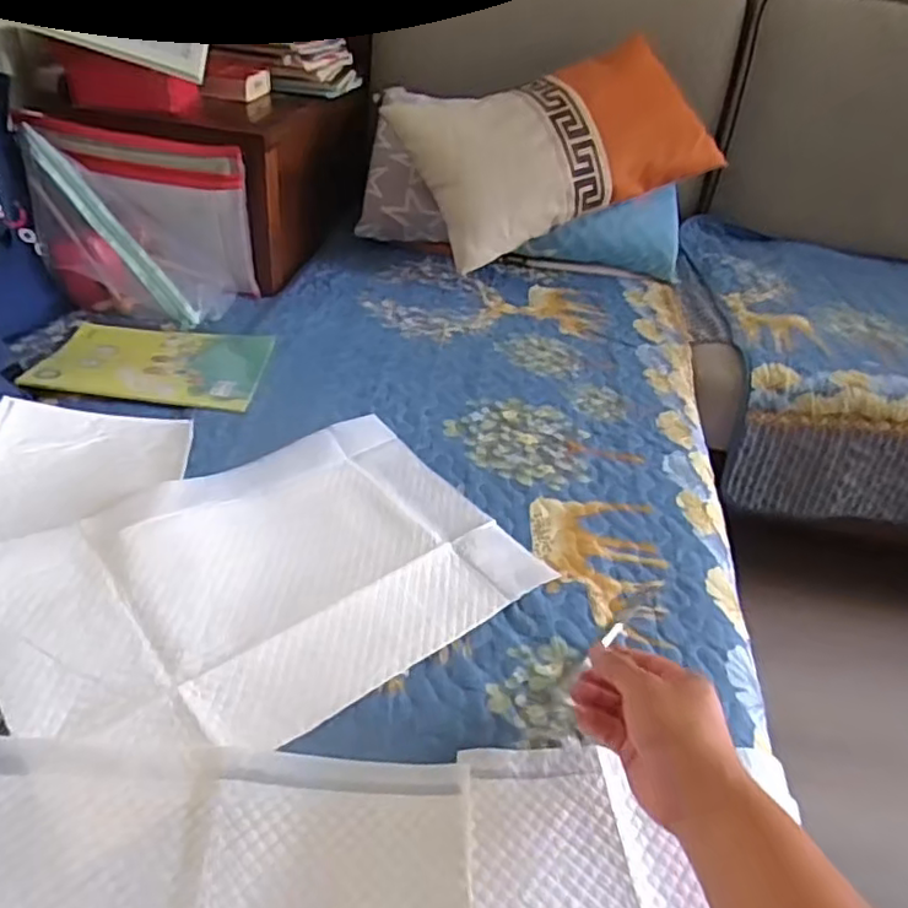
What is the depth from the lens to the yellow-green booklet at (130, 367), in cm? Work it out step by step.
Edges: (24, 372), (257, 389)
Actual size across the view ≈ 29.4 cm
Size in the image = √((257 − 24)² + (389 − 372)²) = 234 px
Focal length ≈ 730 px
Depth = focal length × actual size / size in the image = 730 × 29.4 / 234 = 91.7 cm
